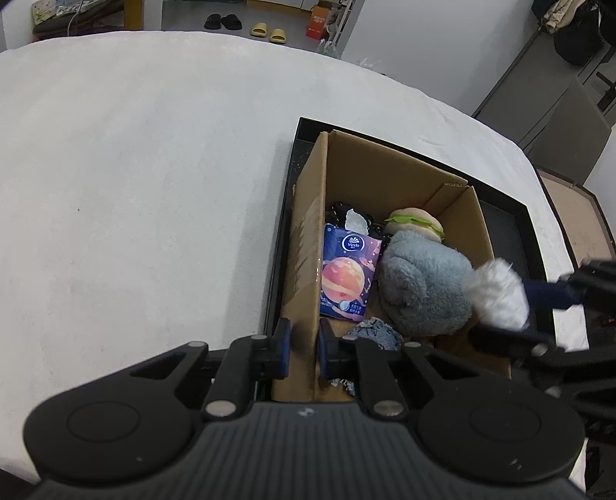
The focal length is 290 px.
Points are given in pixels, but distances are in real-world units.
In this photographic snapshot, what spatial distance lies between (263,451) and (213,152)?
0.33 meters

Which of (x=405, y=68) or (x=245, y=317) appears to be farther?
(x=405, y=68)

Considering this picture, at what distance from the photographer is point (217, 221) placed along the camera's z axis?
270 millimetres

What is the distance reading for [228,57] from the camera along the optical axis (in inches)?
17.22

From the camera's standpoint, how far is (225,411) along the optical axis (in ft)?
0.19

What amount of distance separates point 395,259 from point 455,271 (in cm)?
4.9

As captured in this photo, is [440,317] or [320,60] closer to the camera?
[440,317]

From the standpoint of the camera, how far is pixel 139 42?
0.41 m

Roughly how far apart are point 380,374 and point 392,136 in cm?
44.7

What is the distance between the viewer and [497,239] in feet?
1.24

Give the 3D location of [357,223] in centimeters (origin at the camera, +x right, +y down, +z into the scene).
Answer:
(5.0, -3.1, 26.8)

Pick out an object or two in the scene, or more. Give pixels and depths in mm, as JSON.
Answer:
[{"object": "white bench", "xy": [135, 173], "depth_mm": 271}, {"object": "tissue pack", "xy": [347, 275], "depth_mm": 231}]

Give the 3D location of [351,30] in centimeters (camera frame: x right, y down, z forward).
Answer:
(24.5, -119.1, 115.3)

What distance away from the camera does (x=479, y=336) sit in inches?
5.33

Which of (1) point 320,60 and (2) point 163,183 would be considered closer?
(2) point 163,183

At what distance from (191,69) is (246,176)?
28.2cm

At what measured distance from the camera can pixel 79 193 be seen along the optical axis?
240mm

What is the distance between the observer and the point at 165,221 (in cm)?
25.5
